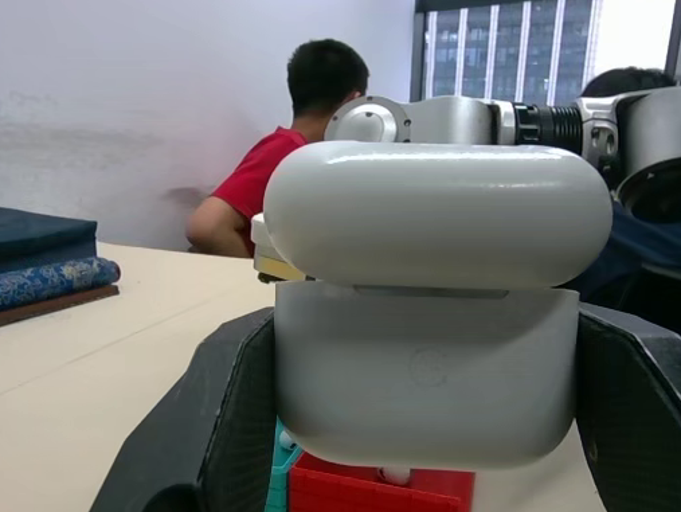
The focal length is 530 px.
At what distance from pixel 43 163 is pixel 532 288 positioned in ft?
3.203

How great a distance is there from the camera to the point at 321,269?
80mm

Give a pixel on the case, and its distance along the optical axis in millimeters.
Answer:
[434,375], 83 millimeters

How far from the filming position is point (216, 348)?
0.080 m

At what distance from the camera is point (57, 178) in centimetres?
91.4

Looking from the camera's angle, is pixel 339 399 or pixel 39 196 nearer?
pixel 339 399

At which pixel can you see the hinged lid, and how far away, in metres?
(438,217), 0.074 metres

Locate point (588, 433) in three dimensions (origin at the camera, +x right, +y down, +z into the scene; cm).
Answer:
(4.1, 2.9, 8.4)

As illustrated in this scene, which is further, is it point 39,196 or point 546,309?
point 39,196

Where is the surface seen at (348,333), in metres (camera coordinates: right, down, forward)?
(0.001, 0.013, 0.085)

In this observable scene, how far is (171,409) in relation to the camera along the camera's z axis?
67 mm

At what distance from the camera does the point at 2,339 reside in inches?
18.78

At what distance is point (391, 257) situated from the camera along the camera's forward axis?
0.077 m

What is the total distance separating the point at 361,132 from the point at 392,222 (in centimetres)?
24.7

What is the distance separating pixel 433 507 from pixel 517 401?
0.138 meters

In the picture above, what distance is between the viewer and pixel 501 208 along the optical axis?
0.073m

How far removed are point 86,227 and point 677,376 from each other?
768 millimetres

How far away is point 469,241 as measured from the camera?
74 millimetres

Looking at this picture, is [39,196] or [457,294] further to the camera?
[39,196]
